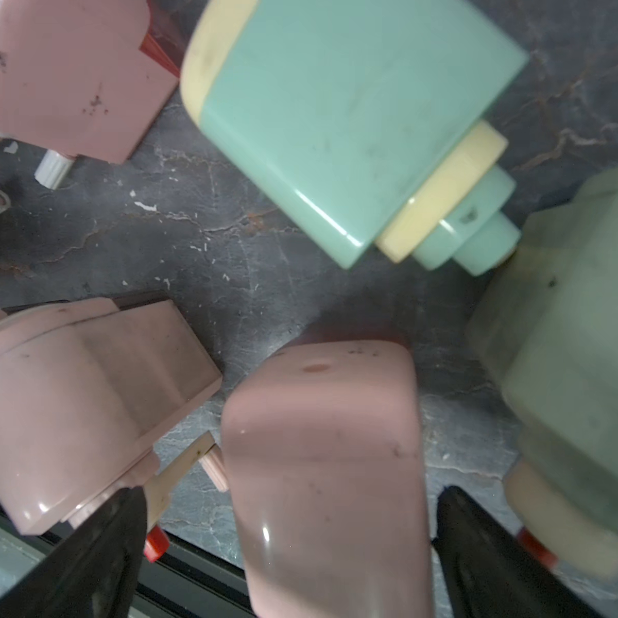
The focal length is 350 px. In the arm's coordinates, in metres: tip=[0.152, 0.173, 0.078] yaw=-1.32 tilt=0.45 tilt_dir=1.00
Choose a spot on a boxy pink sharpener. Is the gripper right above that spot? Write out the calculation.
Boxy pink sharpener: at (325, 455)
Spot straight below the gripper: (290, 504)
Offset right in the image ≈ 0.011 m
Offset up in the image ≈ 0.019 m
Image right, in the arm's axes = (cos(yaw), sin(yaw)) = (cos(-1.32), sin(-1.32)) = (0.248, -0.969)
Image up, in the arm's axes = (-sin(yaw), cos(yaw)) = (0.969, 0.248)
Move = offset right × image right + offset up × image up = 0.011 × (0.248, -0.969) + 0.019 × (0.969, 0.248) = (0.021, -0.006) m
Goal = tip + move = (0.152, 0.173) + (0.021, -0.006) = (0.173, 0.167) m
Length of the move = √(0.021² + (-0.006)²) = 0.022 m
Lined up (within 0.02 m)? 0.022 ≥ 0.02, so no
